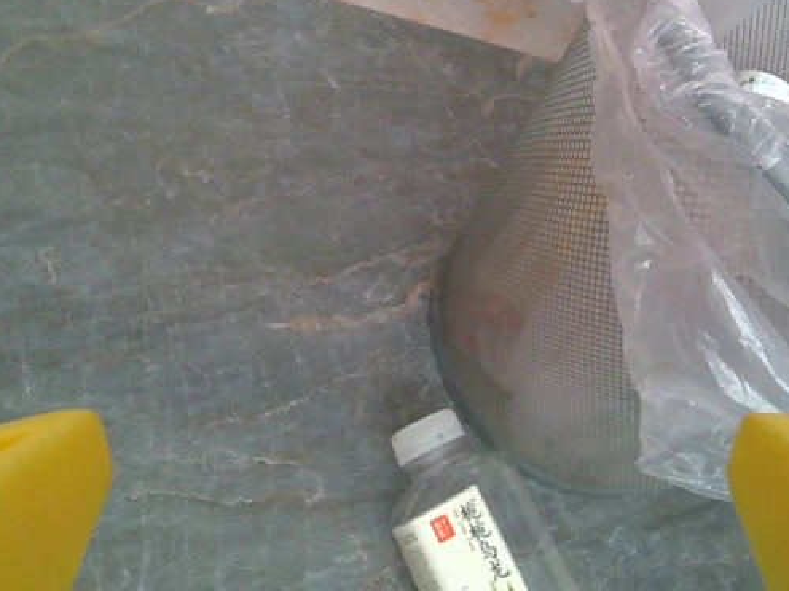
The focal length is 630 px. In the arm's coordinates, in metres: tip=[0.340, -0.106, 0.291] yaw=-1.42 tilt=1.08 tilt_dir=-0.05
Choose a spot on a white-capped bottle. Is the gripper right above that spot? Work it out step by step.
White-capped bottle: pixel (469, 526)
Going straight down, the gripper lands at: (230, 574)
Offset right in the image ≈ 0.109 m
Offset up in the image ≈ 0.020 m
Image right, in the arm's axes = (cos(yaw), sin(yaw)) = (cos(-1.42), sin(-1.42)) = (0.150, -0.989)
Image up, in the arm's axes = (-sin(yaw), cos(yaw)) = (0.989, 0.150)
Move = offset right × image right + offset up × image up = 0.109 × (0.150, -0.989) + 0.020 × (0.989, 0.150) = (0.036, -0.105) m
New position = tip + move = (0.340, -0.106) + (0.036, -0.105) = (0.376, -0.211) m
Length of the move = √(0.036² + (-0.105)²) = 0.111 m
Lined up (within 0.02 m)? 0.111 ≥ 0.02, so no
